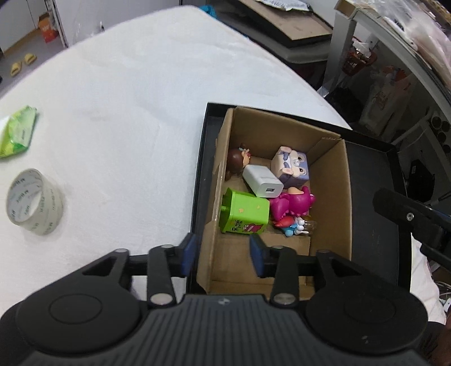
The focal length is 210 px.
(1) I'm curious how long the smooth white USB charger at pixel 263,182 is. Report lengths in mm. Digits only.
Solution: 56
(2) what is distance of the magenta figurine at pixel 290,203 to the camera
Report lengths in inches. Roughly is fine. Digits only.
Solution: 10
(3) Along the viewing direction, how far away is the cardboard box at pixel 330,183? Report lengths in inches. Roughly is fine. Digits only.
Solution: 10
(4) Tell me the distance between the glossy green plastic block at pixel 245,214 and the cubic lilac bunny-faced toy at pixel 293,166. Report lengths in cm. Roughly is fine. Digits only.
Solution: 10
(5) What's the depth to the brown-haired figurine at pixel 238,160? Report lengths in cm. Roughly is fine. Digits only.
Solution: 26
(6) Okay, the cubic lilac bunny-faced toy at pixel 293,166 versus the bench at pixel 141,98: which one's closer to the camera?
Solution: cubic lilac bunny-faced toy
